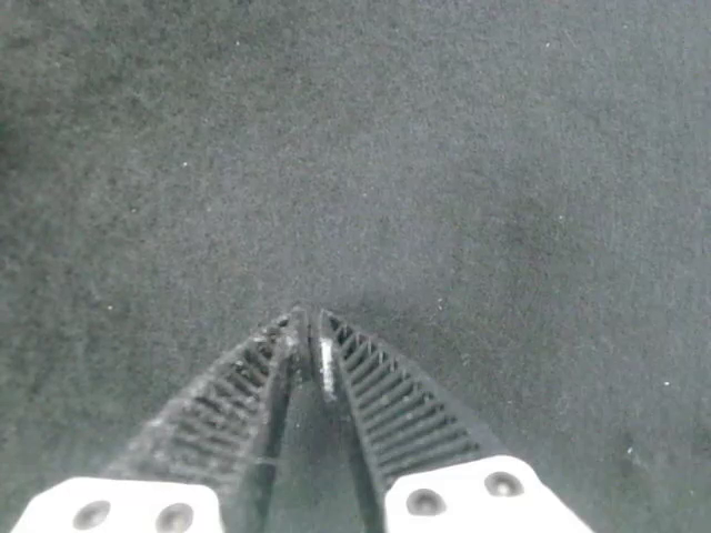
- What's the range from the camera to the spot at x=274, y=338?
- Close to 11.8 cm.
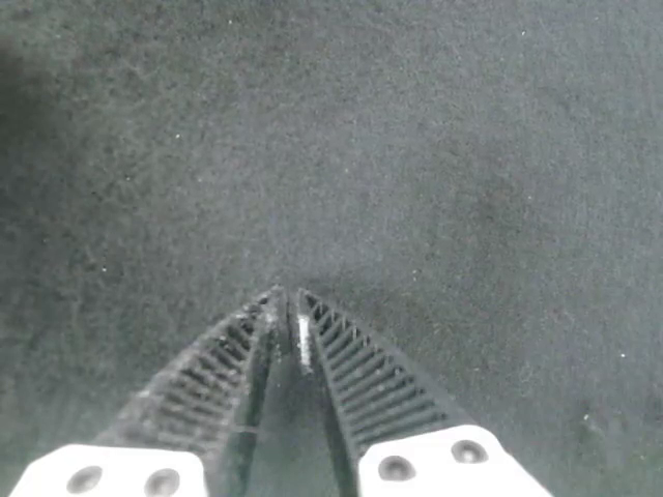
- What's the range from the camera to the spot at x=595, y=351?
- Close to 20.0 cm.
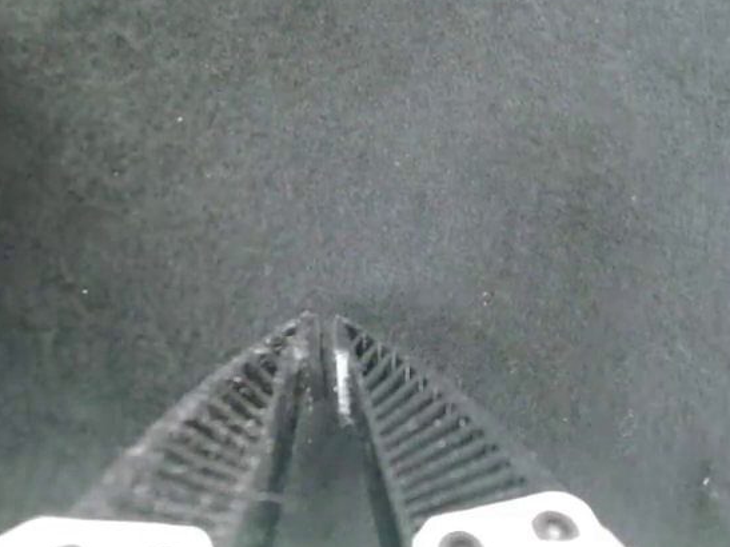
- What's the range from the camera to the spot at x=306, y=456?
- Close to 14.7 cm.
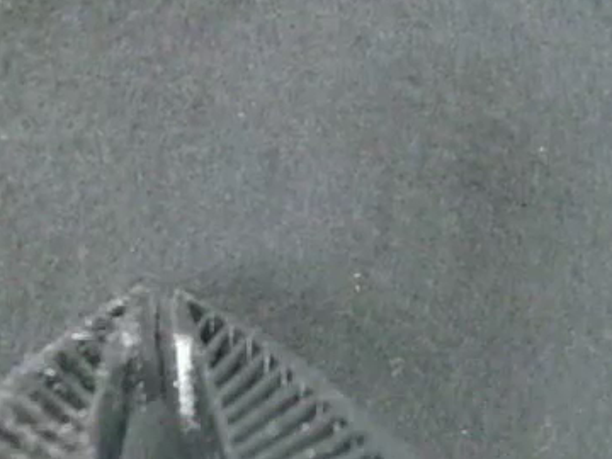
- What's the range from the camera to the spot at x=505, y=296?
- Close to 19.5 cm.
